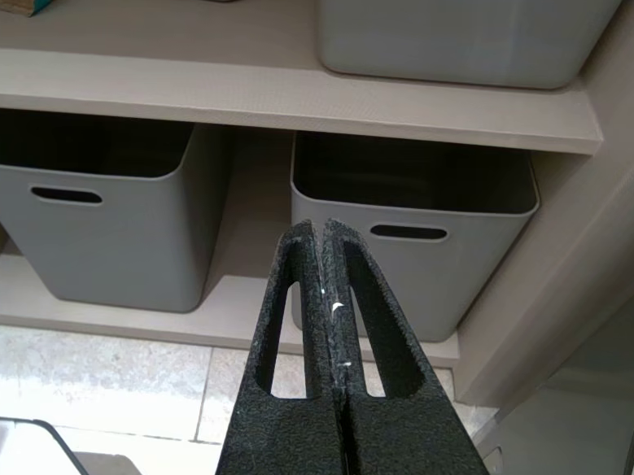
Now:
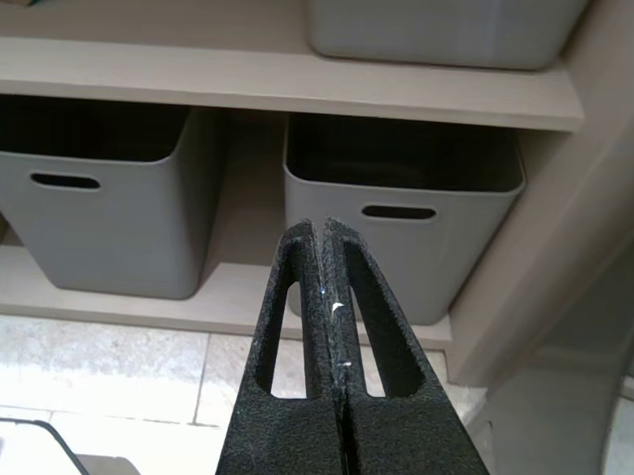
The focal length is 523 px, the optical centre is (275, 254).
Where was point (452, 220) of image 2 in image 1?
[463, 241]
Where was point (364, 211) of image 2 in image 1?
[372, 230]
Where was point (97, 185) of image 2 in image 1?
[99, 199]
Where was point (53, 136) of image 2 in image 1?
[55, 145]
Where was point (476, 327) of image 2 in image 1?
[485, 348]
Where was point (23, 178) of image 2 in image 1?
[23, 191]
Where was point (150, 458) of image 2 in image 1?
[152, 469]
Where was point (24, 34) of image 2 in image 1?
[25, 46]
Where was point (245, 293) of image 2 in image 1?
[249, 307]
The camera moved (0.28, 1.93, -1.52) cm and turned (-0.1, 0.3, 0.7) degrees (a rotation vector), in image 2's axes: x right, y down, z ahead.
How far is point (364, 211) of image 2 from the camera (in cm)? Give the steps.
Same point in image 1: (372, 230)
Lens distortion: small
With the camera's turn undone = (372, 230) rotated by (0.1, -0.3, -0.7) degrees = (369, 228)
Shift in y = 228 - 211 = 17 px
Pixels from centre = 228 - 254 = -26 px
Depth = (focal length * move down - pixels from centre * move ahead) / shift = (523 * 1.93 - (-26) * (-1.52)) / 17 = (1009.39 - 39.52) / 17 = 969.87 / 17 = 57.1 cm
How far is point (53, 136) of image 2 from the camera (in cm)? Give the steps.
Same point in image 1: (55, 145)
Lens distortion: small
With the camera's turn undone = (55, 145) rotated by (0.1, -0.3, -0.7) degrees = (50, 147)
Shift in y = 147 - 136 = 11 px
Pixels from centre = 147 - 254 = -107 px
Depth = (focal length * move down - pixels from centre * move ahead) / shift = (523 * 1.93 - (-107) * (-1.52)) / 11 = (1009.39 - 162.64) / 11 = 846.75 / 11 = 77.0 cm
